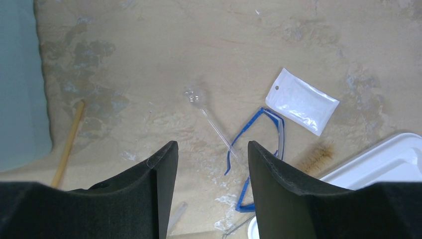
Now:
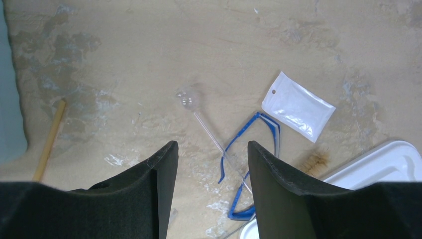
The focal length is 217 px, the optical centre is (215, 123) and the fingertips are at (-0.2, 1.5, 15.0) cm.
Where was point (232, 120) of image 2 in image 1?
[237, 116]
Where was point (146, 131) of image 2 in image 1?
[156, 128]
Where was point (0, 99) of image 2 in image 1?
[29, 101]
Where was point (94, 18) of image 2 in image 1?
[109, 26]
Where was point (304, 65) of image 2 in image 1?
[306, 62]
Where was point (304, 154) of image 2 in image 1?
[309, 147]
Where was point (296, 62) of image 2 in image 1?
[298, 59]
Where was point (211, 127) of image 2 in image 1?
[218, 124]
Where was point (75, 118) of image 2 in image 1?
[93, 117]
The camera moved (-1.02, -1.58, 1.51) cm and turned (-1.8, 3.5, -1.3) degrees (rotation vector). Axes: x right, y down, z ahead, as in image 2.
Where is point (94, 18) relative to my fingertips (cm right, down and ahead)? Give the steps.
In image 1: (109, 26)
Lens distortion: small
Corrected for the turn = (109, 26) rotated by (1.8, -3.5, 1.3) degrees = (93, 12)
Shift in y = 12 - 18 = -6 px, too small to triangulate
Depth: about 28.7 cm
Right of the camera: about -16.1 cm
Down from the camera: about -14.1 cm
Offset = (right, down, depth) - fingertips = (-16.1, -14.1, 28.7) - (-0.2, 1.5, 15.0) = (-15.9, -15.6, 13.7) cm
Would closing now pinch that exact spot? no
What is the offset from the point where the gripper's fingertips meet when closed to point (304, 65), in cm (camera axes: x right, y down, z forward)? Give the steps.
In image 1: (306, 62)
Lens distortion: small
Corrected for the turn = (306, 62) rotated by (1.8, -3.5, 1.3) degrees = (293, 58)
Shift in x = 293 - 304 = -11 px
Pixels from centre = 293 - 215 = 78 px
Depth = (focal length * move right - pixels from centre * move ahead) / shift = (217 * (-1.02) - 78 * 1.51) / (-11) = (-221.34 - 117.78) / (-11) = -339.12 / (-11) = 30.8 cm
Right of the camera: about 12.8 cm
Down from the camera: about -8.2 cm
Offset = (right, down, depth) - fingertips = (12.8, -8.2, 30.8) - (-0.2, 1.5, 15.0) = (13.0, -9.7, 15.8) cm
Would closing now pinch that exact spot? no
